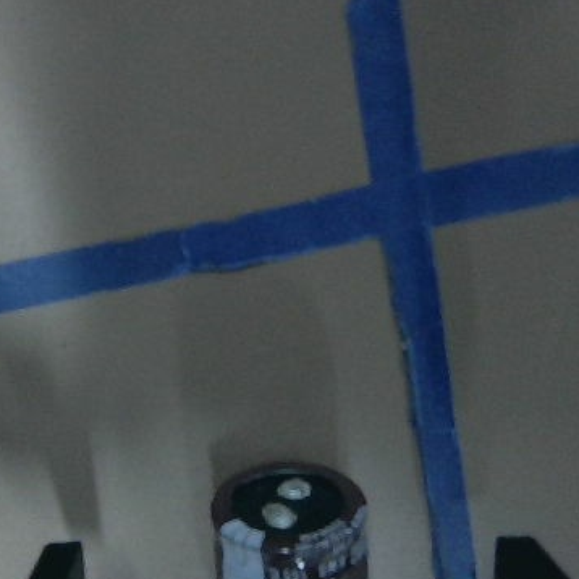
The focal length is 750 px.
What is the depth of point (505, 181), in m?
0.149
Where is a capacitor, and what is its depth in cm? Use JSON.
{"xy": [288, 518], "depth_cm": 15.1}
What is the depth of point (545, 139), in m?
0.146
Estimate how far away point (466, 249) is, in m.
0.153
